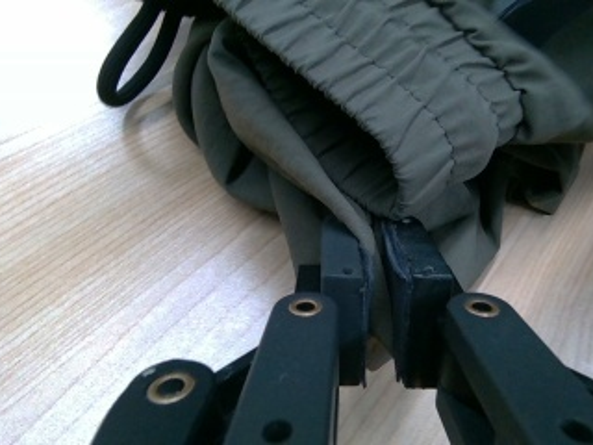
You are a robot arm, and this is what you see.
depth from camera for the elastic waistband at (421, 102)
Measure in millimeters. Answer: 75
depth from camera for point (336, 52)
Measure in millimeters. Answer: 76
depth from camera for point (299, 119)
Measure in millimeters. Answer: 95
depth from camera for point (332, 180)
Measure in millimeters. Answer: 94
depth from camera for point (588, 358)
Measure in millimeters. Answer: 128
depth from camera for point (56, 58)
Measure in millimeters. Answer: 178
